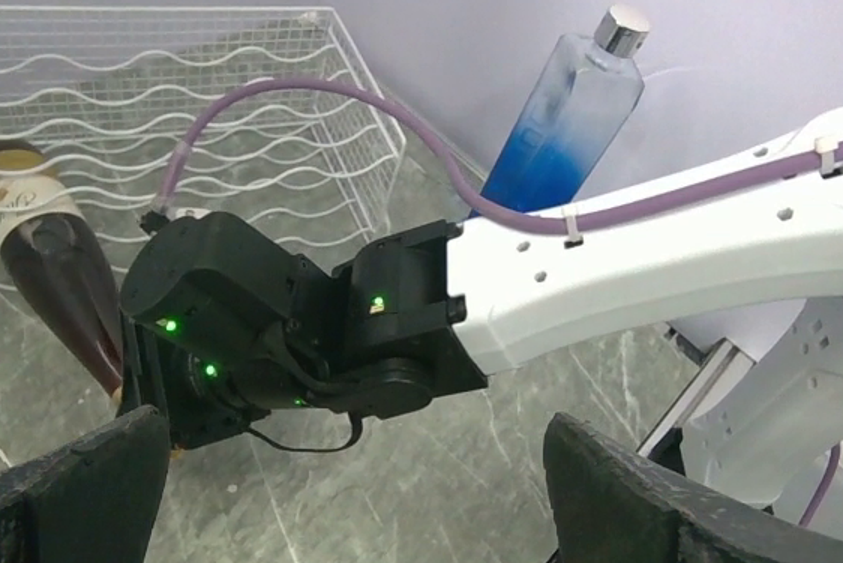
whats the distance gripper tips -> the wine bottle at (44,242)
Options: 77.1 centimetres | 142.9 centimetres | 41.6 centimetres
41.6 centimetres

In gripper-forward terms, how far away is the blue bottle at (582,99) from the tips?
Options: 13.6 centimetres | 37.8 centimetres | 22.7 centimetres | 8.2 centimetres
37.8 centimetres

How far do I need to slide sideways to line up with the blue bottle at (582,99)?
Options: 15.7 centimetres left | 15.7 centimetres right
15.7 centimetres right

